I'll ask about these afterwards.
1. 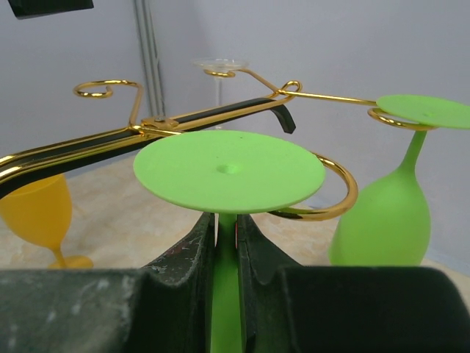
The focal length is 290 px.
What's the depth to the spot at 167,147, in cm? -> 13.0
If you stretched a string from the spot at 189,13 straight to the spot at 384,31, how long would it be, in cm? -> 44.0
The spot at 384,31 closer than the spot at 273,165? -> No.
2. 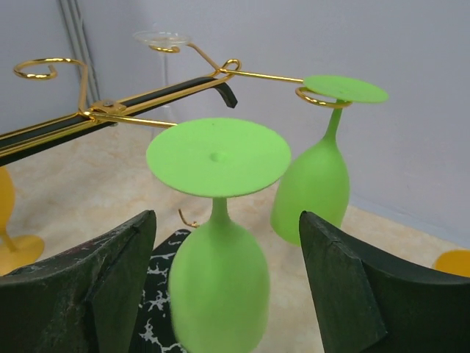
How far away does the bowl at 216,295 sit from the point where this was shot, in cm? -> 17.9
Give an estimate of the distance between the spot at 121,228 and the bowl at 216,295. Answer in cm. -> 8.8
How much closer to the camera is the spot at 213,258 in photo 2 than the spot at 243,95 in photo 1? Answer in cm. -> 47.2
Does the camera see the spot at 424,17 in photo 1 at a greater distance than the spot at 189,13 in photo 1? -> No.
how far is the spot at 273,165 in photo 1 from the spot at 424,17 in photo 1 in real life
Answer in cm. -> 40.7
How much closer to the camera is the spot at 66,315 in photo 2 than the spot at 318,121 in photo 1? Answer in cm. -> 47.5
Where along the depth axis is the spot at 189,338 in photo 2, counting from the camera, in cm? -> 19.5
